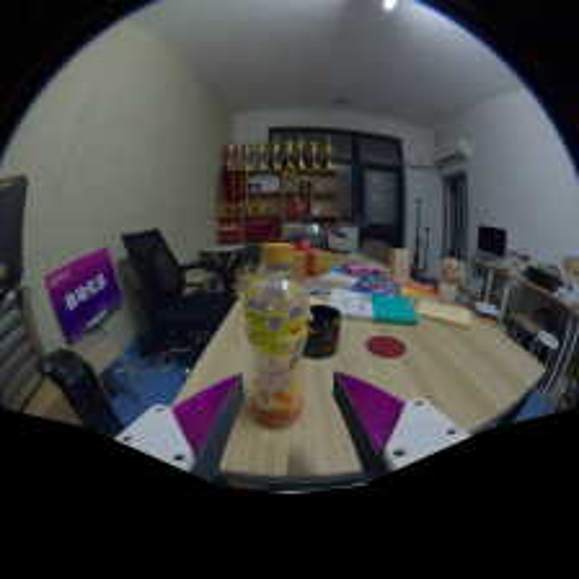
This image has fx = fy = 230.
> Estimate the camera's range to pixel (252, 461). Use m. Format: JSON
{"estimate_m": 0.19}
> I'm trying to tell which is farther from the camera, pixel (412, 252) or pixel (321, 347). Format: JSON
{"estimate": "pixel (412, 252)"}
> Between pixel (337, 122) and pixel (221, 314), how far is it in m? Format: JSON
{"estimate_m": 3.66}
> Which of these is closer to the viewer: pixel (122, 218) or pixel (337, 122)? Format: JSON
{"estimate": "pixel (122, 218)"}
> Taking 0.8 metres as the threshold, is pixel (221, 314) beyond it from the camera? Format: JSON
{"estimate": true}
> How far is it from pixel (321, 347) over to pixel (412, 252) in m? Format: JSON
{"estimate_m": 3.92}
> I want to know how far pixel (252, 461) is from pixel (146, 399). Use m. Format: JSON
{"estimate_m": 1.32}
